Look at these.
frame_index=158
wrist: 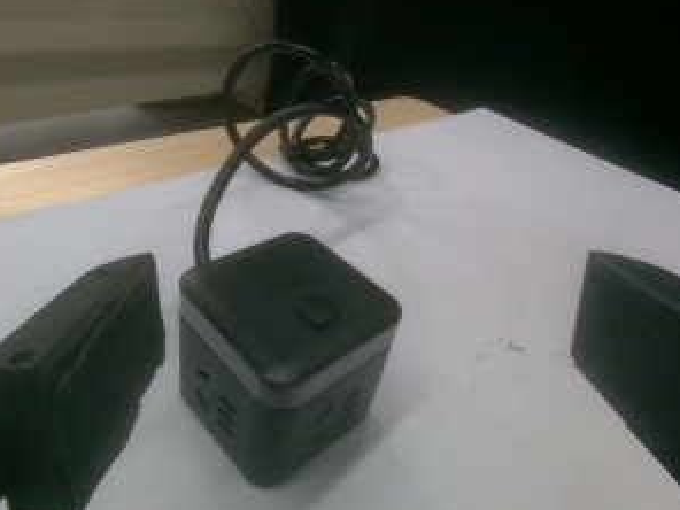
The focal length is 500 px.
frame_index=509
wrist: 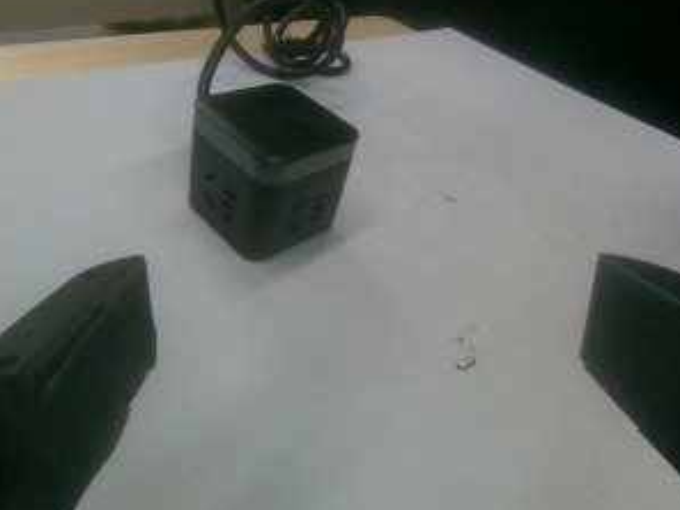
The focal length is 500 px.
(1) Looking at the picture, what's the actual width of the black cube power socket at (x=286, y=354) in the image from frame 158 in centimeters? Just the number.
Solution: 8.0
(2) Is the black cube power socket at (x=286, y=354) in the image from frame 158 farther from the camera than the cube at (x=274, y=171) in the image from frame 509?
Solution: No.
